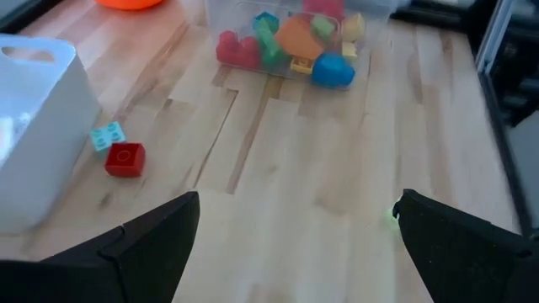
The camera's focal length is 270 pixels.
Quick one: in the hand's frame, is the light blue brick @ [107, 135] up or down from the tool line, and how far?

29 mm down.

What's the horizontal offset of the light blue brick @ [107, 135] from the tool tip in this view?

197 mm to the left.

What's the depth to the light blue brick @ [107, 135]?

307 mm.

